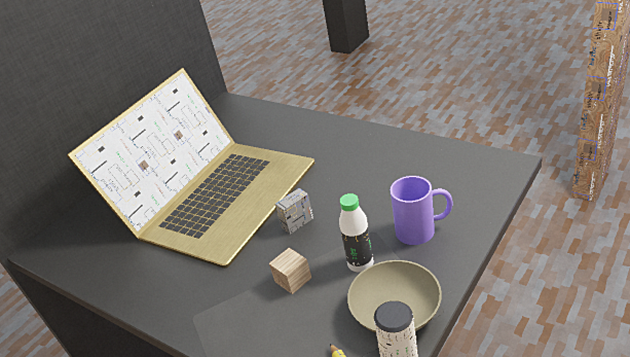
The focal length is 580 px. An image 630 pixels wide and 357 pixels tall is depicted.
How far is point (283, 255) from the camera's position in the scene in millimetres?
1025

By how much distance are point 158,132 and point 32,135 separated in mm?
253

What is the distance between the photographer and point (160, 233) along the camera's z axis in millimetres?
1193

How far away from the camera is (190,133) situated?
1.327 meters

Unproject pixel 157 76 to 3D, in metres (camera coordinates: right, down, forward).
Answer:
(-0.390, -0.253, 1.453)

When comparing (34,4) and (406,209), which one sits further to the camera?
(34,4)

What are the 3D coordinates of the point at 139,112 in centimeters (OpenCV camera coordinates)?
(-37.3, -14.0, 124.2)

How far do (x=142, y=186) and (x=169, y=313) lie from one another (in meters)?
0.308

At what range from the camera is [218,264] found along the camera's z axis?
109.5 centimetres

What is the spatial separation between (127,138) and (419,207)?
0.623 metres

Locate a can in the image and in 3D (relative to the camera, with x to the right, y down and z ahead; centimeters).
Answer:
(397,342), at (11.0, 21.9, 77.0)

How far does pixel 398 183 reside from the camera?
1047 millimetres

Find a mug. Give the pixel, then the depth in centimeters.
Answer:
(417, 212), 100.6 centimeters

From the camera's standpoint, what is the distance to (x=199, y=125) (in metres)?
1.349

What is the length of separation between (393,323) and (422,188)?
13.69 inches

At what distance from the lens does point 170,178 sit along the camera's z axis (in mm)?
1270

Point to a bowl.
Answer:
(395,286)

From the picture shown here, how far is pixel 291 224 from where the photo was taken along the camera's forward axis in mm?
1128

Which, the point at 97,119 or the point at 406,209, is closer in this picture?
the point at 406,209
